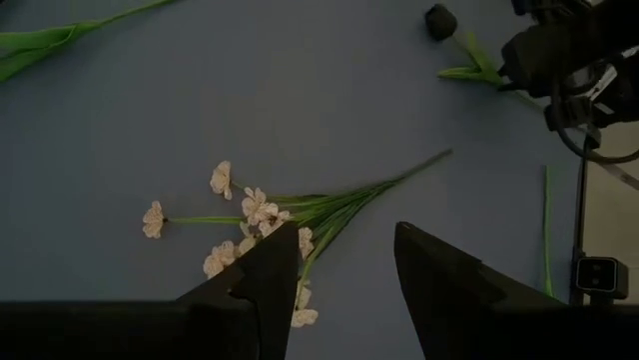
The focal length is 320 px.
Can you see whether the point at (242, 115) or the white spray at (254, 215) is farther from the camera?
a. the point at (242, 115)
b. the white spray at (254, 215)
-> a
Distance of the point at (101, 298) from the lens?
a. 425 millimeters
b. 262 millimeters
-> b
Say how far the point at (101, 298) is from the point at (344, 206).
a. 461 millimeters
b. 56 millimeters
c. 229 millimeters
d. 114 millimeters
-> c
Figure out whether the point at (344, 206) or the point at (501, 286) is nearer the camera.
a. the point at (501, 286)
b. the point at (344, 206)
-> a
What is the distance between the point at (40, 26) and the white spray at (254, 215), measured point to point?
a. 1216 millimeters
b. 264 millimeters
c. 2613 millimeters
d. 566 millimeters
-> b
